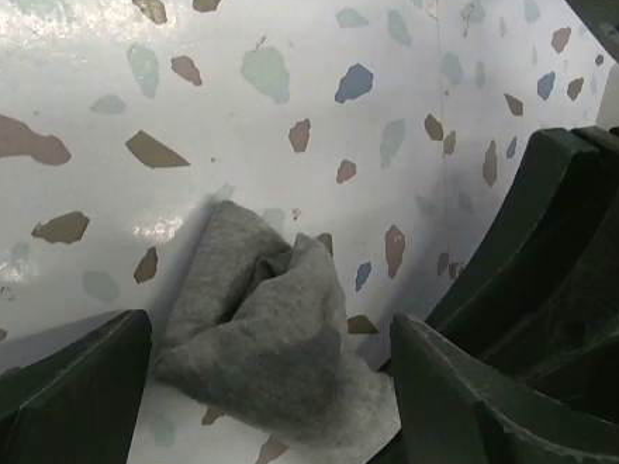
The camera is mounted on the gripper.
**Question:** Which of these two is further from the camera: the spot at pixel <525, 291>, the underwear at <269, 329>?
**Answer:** The spot at pixel <525, 291> is the farther one.

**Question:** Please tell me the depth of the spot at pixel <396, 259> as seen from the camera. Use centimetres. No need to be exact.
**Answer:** Close to 22 cm.

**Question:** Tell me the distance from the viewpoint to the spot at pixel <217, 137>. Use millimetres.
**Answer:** Estimated at 158 mm.

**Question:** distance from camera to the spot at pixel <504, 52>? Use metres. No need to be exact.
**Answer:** Roughly 0.25 m.

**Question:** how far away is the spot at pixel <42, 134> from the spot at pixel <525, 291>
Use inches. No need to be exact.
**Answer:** approx 6 in

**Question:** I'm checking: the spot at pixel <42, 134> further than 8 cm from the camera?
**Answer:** Yes

